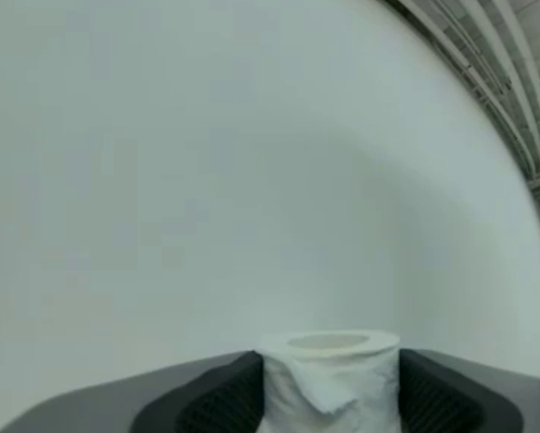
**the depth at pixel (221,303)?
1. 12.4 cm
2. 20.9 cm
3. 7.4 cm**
1. 12.4 cm

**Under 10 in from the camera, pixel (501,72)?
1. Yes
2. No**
2. No

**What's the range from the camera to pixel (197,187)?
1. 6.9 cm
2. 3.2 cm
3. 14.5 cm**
3. 14.5 cm

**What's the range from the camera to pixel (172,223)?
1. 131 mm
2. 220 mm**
1. 131 mm

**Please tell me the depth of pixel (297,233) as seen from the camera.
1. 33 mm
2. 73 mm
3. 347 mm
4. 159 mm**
4. 159 mm

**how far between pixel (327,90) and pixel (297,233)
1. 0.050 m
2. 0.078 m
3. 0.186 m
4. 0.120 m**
3. 0.186 m

